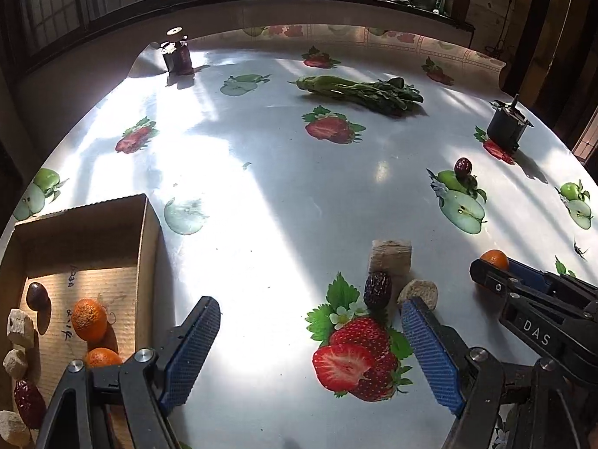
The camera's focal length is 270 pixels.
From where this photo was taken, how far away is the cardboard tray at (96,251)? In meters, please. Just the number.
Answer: 0.186
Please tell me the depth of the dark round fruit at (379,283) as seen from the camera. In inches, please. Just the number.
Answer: 7.0
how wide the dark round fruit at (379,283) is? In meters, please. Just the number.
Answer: 0.019
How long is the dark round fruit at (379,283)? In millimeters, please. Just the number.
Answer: 28
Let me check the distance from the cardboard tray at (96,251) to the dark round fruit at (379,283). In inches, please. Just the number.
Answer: 9.6
